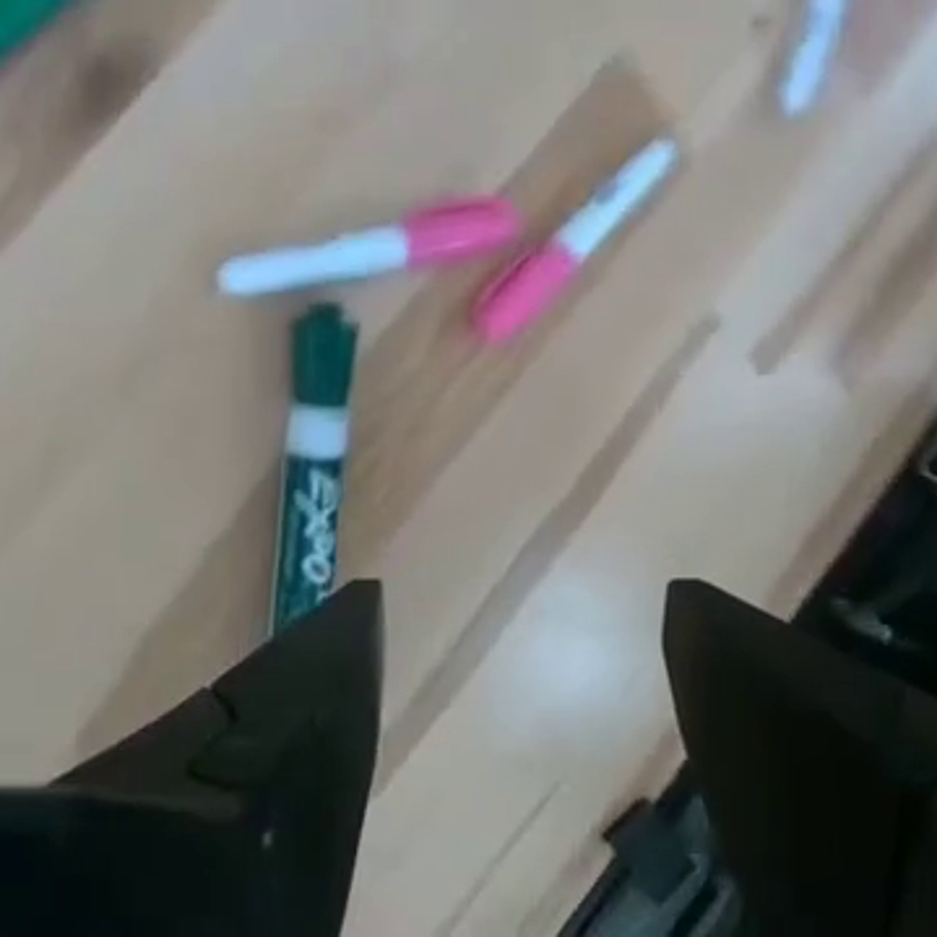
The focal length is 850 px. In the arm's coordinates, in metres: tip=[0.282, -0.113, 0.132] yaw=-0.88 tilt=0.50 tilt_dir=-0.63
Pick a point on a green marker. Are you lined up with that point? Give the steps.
Green marker: pixel (311, 508)
Spot straight below the gripper: (252, 440)
Gap right in the picture ≈ 0.012 m
Gap up in the picture ≈ -0.019 m
Picture right, in the arm's axes = (cos(yaw), sin(yaw)) = (cos(-0.88), sin(-0.88)) = (0.637, -0.771)
Picture up, in the arm's axes = (-sin(yaw), cos(yaw)) = (0.771, 0.637)
Move = gap right × picture right + gap up × picture up = 0.012 × (0.637, -0.771) + (-0.019) × (0.771, 0.637) = (-0.007, -0.021) m
Goal = tip + move = (0.282, -0.113) + (-0.007, -0.021) = (0.275, -0.134) m
Distance to move = √((-0.007)² + (-0.021)²) = 0.022 m
Lined up (within 0.02 m)? 0.022 ≥ 0.02, so no
